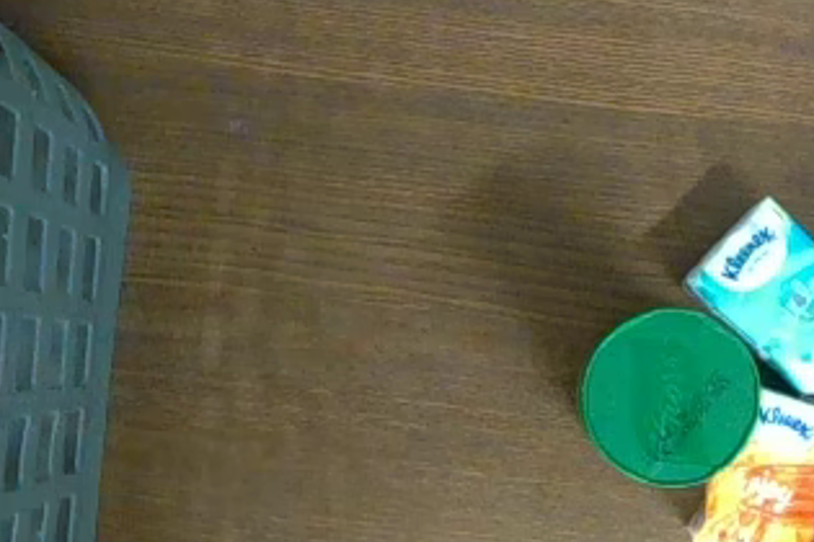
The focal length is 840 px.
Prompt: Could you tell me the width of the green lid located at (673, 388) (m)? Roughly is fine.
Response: Close to 0.06 m.

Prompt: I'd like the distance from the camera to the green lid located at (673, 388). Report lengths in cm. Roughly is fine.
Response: 31 cm, roughly.

